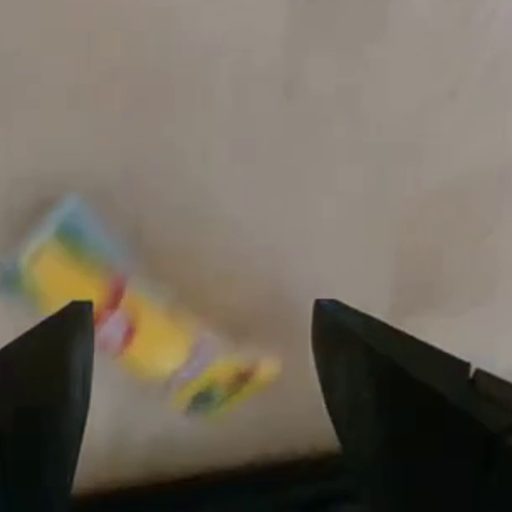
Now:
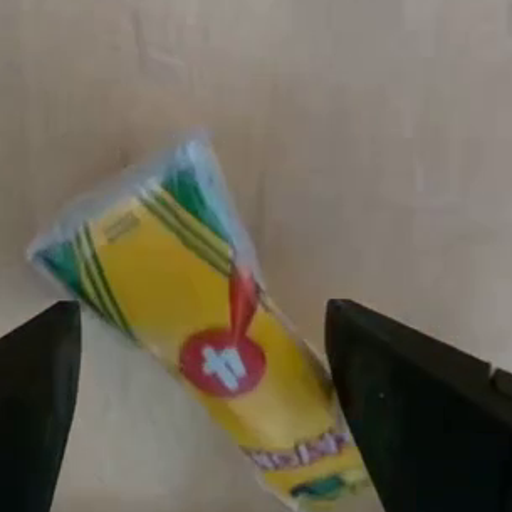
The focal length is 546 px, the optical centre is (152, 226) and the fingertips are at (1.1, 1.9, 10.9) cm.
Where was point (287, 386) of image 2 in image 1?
[157, 335]
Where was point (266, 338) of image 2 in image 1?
[136, 308]
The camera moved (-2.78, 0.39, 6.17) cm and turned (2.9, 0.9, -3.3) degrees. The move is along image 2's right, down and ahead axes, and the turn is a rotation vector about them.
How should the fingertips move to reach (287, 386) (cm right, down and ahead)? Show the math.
In image 1: (157, 335)
Lens distortion: small
With the camera's turn undone = (157, 335) rotated by (-2.9, -0.9, 3.3) degrees = (141, 364)
Disparity in x = 141 - 287 = -146 px
Pixels from centre = 141 - 152 = -11 px
Depth = (focal length * move right - pixels from centre * move ahead) / disparity = (546 * (-2.78) - (-11) * 6.17) / (-146) = (-1517.88 - (-67.87)) / (-146) = -1450.01 / (-146) = 9.9 cm
Right of the camera = (x - centre x) * depth / focal length = (287 - 152) * 9.9 / 546 = 2.4 cm
Down from the camera = (y - centre y) * depth / focal length = (386 - 226) * 9.9 / 546 = 2.9 cm
From the fingertips = (right, down, depth) - fingertips = (2.4, 2.9, 9.9) - (1.1, 1.9, 10.9) = (1.3, 1.0, -1.0) cm
Between the fingers? yes
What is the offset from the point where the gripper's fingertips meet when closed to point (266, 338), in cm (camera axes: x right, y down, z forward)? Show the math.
In image 1: (136, 308)
Lens distortion: small
With the camera's turn undone = (136, 308) rotated by (-2.9, -0.9, 3.3) degrees = (122, 335)
Disparity in x = 122 - 266 = -144 px
Pixels from centre = 122 - 152 = -30 px
Depth = (focal length * move right - pixels from centre * move ahead) / disparity = (546 * (-2.78) - (-30) * 6.17) / (-144) = (-1517.88 - (-185.1)) / (-144) = -1332.78 / (-144) = 9.3 cm
Right of the camera = (x - centre x) * depth / focal length = (266 - 152) * 9.3 / 546 = 1.9 cm
Down from the camera = (y - centre y) * depth / focal length = (338 - 226) * 9.3 / 546 = 1.9 cm
From the fingertips = (right, down, depth) - fingertips = (1.9, 1.9, 9.3) - (1.1, 1.9, 10.9) = (0.8, 0.0, -1.6) cm
Between the fingers? yes
